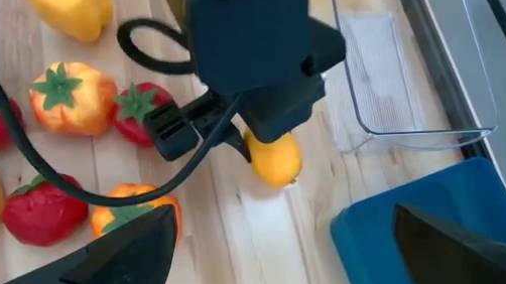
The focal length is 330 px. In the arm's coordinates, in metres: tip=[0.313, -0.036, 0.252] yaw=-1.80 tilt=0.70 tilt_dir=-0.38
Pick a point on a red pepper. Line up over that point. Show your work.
Red pepper: at (146, 96)
Going straight down, the gripper lands at: (235, 258)
Offset right in the picture ~ -0.095 m
Offset up in the picture ~ 0.149 m
Picture right, in the arm's axes = (cos(yaw), sin(yaw)) = (cos(-1.80), sin(-1.80)) = (-0.227, -0.974)
Picture up, in the arm's axes = (-sin(yaw), cos(yaw)) = (0.974, -0.227)
Move = offset right * picture right + offset up * picture up = -0.095 * (-0.227, -0.974) + 0.149 * (0.974, -0.227) = (0.167, 0.059) m
Goal = tip + move = (0.313, -0.036) + (0.167, 0.059) = (0.480, 0.023) m
Length of the move = sqrt(0.167**2 + 0.059**2) = 0.177 m
Lined up before moving (within 0.02 m)? 0.177 >= 0.02, so no
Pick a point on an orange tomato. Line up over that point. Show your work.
Orange tomato: at (73, 92)
Going straight down, the gripper lands at: (235, 258)
Offset right in the picture ~ -0.163 m
Offset up in the picture ~ 0.147 m
Picture right, in the arm's axes = (cos(yaw), sin(yaw)) = (cos(-1.80), sin(-1.80)) = (-0.227, -0.974)
Picture up, in the arm's axes = (-sin(yaw), cos(yaw)) = (0.974, -0.227)
Move = offset right * picture right + offset up * picture up = -0.163 * (-0.227, -0.974) + 0.147 * (0.974, -0.227) = (0.180, 0.125) m
Goal = tip + move = (0.313, -0.036) + (0.180, 0.125) = (0.493, 0.089) m
Length of the move = sqrt(0.180**2 + 0.125**2) = 0.219 m
Lined up before moving (within 0.02 m)? 0.219 >= 0.02, so no
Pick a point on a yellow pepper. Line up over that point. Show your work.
Yellow pepper: at (73, 5)
Going straight down, the gripper lands at: (235, 258)
Offset right in the picture ~ -0.180 m
Offset up in the picture ~ 0.248 m
Picture right, in the arm's axes = (cos(yaw), sin(yaw)) = (cos(-1.80), sin(-1.80)) = (-0.227, -0.974)
Picture up, in the arm's axes = (-sin(yaw), cos(yaw)) = (0.974, -0.227)
Move = offset right * picture right + offset up * picture up = -0.180 * (-0.227, -0.974) + 0.248 * (0.974, -0.227) = (0.282, 0.119) m
Goal = tip + move = (0.313, -0.036) + (0.282, 0.119) = (0.595, 0.083) m
Length of the move = sqrt(0.282**2 + 0.119**2) = 0.306 m
Lined up before moving (within 0.02 m)? 0.306 >= 0.02, so no
